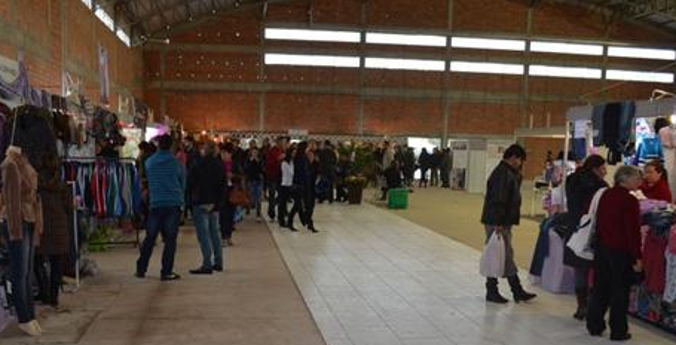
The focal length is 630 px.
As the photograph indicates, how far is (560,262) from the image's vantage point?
20.8 ft

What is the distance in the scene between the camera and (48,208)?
5.02m

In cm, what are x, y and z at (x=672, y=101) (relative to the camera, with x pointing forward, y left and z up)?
(619, -319, 67)

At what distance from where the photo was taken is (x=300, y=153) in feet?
33.3

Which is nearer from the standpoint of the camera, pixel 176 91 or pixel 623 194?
pixel 623 194

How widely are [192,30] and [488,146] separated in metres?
11.3

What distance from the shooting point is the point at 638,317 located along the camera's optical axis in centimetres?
558

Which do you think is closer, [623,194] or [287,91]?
[623,194]

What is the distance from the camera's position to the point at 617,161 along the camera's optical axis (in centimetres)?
726

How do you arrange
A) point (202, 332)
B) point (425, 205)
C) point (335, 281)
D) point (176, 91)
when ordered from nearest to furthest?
point (202, 332) → point (335, 281) → point (425, 205) → point (176, 91)

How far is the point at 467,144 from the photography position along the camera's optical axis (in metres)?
21.5

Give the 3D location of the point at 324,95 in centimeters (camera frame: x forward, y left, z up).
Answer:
(2406, 52, 289)

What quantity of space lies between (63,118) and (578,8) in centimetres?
2364

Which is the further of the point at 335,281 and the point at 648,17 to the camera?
the point at 648,17

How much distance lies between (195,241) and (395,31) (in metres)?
16.8

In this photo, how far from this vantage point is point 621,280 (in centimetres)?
484

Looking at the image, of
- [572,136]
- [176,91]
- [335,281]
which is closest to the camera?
[335,281]

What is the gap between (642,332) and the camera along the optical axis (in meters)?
5.21

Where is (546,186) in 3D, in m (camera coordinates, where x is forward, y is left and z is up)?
(14.03, -4.55, -0.32)

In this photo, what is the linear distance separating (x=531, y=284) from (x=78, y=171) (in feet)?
17.1

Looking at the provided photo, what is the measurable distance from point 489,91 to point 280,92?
27.1 feet

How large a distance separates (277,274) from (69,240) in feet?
7.78

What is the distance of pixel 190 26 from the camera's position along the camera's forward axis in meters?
22.9
